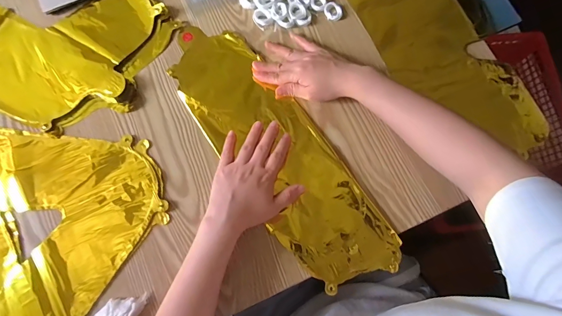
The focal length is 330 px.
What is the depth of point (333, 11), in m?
0.499
